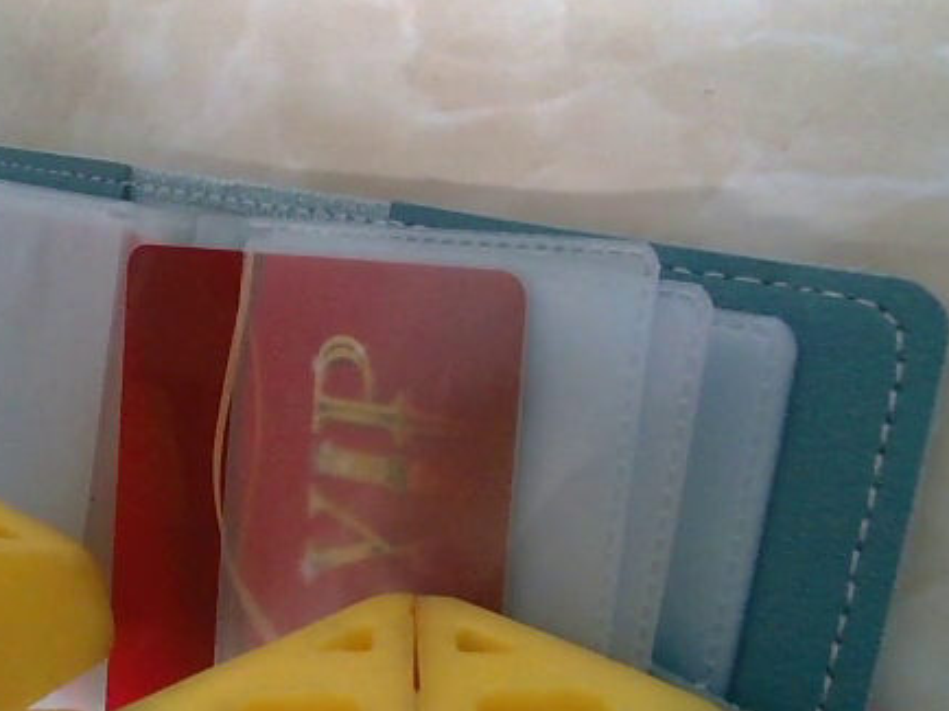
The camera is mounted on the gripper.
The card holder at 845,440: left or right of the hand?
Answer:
right
